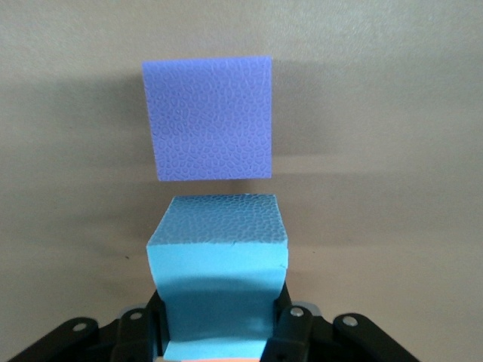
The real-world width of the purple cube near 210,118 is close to 0.062 metres.
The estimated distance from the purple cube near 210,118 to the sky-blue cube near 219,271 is 0.074 metres.
